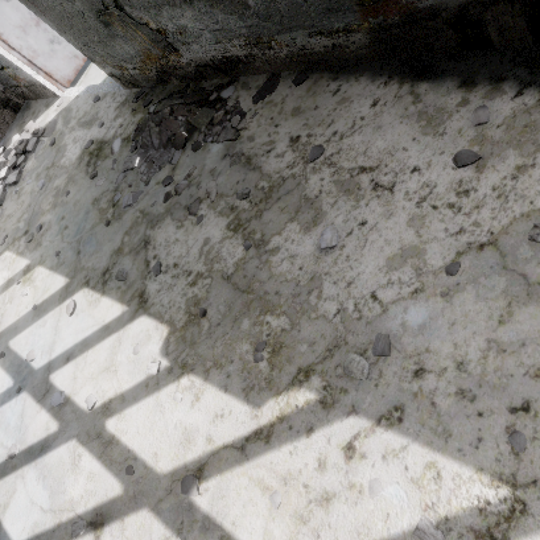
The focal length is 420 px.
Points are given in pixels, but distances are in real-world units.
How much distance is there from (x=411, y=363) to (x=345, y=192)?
1.58 m

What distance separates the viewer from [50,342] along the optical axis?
536 cm

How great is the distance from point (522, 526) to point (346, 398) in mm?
1204

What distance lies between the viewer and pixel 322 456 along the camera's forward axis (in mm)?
2746

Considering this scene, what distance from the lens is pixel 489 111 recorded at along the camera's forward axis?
2984 millimetres

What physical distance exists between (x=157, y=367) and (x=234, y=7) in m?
3.47

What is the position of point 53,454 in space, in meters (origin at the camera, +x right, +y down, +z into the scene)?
(-2.11, 1.85, 4.48)

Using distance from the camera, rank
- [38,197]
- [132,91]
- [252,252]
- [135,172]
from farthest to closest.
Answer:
1. [38,197]
2. [132,91]
3. [135,172]
4. [252,252]

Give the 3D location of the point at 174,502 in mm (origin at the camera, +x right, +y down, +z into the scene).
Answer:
(-708, 1795, 3336)

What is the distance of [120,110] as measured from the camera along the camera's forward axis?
6874mm

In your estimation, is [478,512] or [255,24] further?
[255,24]

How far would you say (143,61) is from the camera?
596 cm

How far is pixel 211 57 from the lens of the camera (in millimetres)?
5124

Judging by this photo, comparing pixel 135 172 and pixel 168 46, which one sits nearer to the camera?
pixel 168 46

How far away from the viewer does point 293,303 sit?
134 inches

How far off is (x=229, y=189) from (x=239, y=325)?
1557 mm

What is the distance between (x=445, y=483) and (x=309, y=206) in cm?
237

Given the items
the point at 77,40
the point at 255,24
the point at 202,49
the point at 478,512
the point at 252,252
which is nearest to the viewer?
the point at 478,512

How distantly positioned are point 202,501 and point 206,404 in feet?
2.30

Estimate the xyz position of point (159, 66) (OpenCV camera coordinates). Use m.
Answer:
(-1.42, -2.68, 5.90)

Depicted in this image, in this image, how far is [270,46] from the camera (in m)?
4.45

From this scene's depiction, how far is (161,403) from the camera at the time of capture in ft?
12.6

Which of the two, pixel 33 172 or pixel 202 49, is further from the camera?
pixel 33 172
